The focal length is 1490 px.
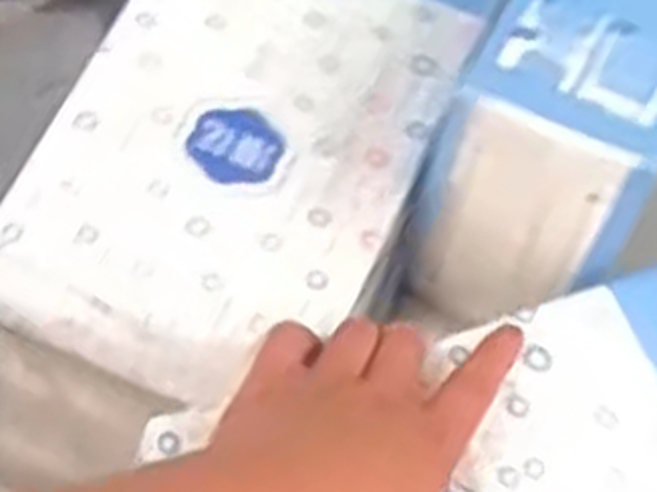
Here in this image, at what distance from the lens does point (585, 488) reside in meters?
0.591

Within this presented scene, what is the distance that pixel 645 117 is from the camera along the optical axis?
611mm

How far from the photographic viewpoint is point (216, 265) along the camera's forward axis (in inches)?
24.98

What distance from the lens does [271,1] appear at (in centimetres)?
70.9

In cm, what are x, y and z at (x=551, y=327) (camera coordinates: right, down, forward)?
(9.4, 3.4, 63.2)

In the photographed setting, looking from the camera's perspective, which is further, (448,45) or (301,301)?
(448,45)

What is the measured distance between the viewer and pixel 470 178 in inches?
25.25

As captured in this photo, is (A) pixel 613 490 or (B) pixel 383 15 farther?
(B) pixel 383 15

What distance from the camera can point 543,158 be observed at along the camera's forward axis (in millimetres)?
617

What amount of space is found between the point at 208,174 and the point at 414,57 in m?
0.117

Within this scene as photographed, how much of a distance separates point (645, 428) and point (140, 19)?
29.6 centimetres

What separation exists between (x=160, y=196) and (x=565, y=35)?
18.4 cm

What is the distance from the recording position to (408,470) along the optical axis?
0.525 meters

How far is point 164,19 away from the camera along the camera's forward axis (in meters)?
0.697

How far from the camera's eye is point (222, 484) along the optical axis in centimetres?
45.3

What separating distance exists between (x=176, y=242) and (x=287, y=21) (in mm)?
132

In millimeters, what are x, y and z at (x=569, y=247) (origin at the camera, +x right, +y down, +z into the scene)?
(103, 1, 643)

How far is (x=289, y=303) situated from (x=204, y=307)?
36mm

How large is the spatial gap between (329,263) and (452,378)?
0.079 metres

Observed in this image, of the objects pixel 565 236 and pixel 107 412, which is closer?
pixel 565 236

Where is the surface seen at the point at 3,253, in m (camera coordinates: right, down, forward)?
(-0.138, 0.003, 0.627)
